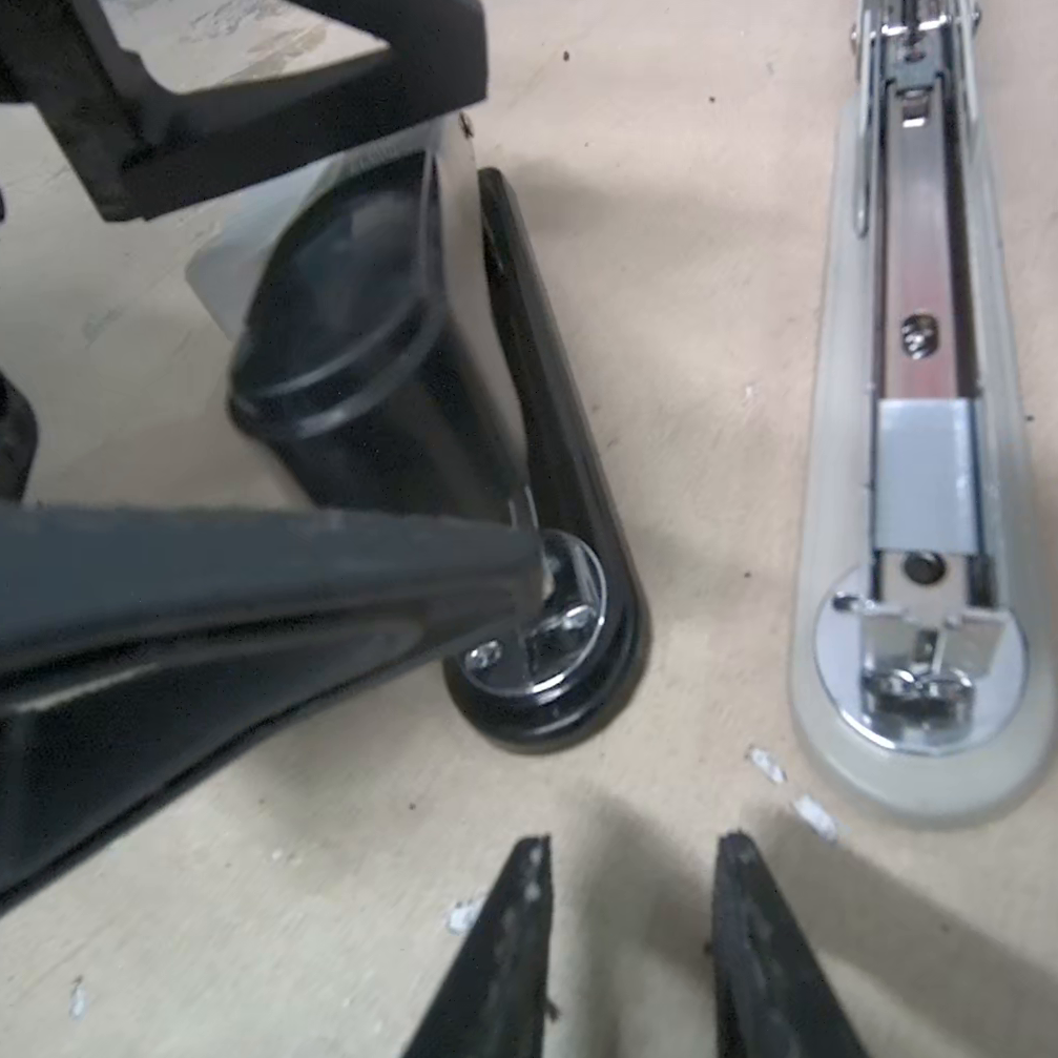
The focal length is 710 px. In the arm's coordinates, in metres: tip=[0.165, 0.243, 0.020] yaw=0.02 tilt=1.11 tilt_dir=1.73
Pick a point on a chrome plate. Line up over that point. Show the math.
Chrome plate: at (576, 630)
Where the gripper would land: (647, 899)
Error right in the picture ~ -0.008 m
Error up in the picture ~ 0.035 m
Picture right, in the arm's axes = (cos(yaw), sin(yaw)) = (cos(0.02), sin(0.02)) = (1.000, 0.020)
Picture up, in the arm's axes = (-sin(yaw), cos(yaw)) = (-0.020, 1.000)
Move = error right * picture right + error up * picture up = -0.008 * (1.000, 0.020) + 0.035 * (-0.020, 1.000) = (-0.009, 0.035) m
Target = tip + move = (0.165, 0.243) + (-0.009, 0.035) = (0.156, 0.278) m
Length of the move = sqrt((-0.009)**2 + 0.035**2) = 0.036 m
Lined up before the move (within 0.02 m)? 0.036 >= 0.02, so no
